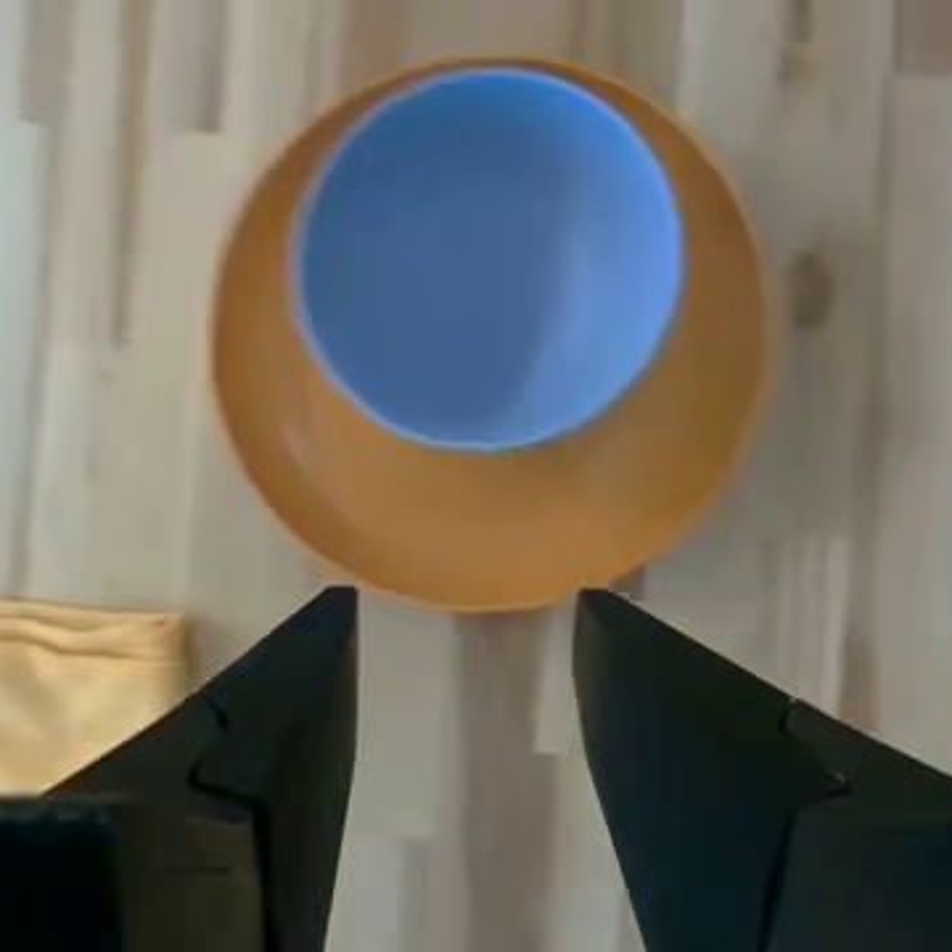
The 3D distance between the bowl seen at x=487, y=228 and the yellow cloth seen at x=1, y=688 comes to 32.3 centimetres.
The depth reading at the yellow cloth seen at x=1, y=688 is 42.4 centimetres.
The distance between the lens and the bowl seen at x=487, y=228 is 37.6 centimetres.
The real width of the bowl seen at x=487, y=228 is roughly 14.8 centimetres.
